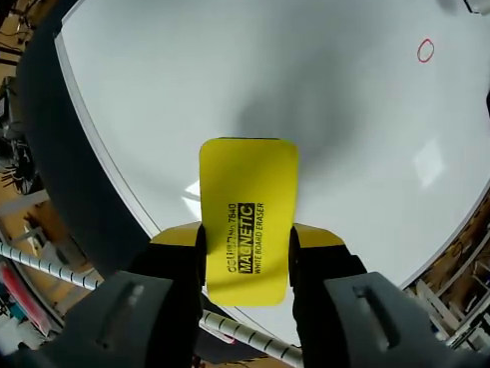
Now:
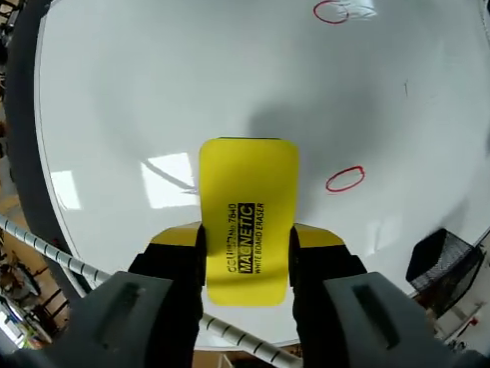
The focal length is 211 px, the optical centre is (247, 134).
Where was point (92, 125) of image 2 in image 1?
[187, 88]
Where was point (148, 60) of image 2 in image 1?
[233, 2]
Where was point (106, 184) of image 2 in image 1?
hidden
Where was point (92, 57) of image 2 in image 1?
[156, 26]
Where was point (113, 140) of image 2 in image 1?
[225, 89]
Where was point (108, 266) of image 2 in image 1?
hidden
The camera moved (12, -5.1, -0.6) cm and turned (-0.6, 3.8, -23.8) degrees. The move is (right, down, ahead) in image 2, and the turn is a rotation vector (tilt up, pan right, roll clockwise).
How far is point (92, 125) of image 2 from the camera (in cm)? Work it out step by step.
Match in image 1: (187, 88)
Lens distortion: too large to triangulate
Estimated depth ≈ 17.6 cm
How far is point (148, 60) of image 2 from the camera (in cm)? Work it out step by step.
Match in image 1: (233, 2)
Lens distortion: too large to triangulate
Estimated depth ≈ 17.2 cm
